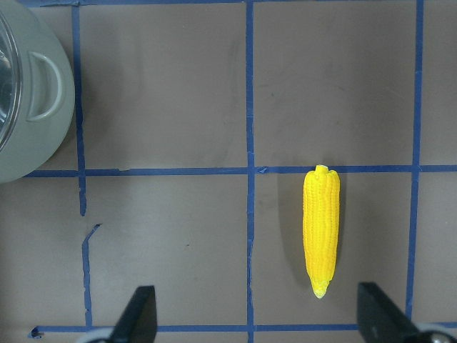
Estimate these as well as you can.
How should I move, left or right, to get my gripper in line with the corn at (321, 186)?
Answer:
right
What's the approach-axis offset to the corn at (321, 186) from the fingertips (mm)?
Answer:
~274 millimeters
